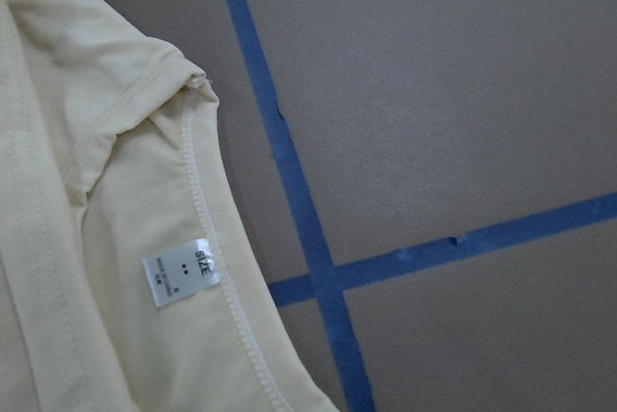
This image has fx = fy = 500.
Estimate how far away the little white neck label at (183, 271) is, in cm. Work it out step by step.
True span ≈ 2.6 cm
Edges: (149, 283), (213, 261)
Span in pixels = √((213 - 149)² + (283 - 261)²) = 68 px
Distance from the camera = focal length × true span / span in pixels = 500 × 2.6 / 68 = 19.1 cm
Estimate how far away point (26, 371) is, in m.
0.183
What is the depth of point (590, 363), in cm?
16.6
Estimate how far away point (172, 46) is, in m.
0.235
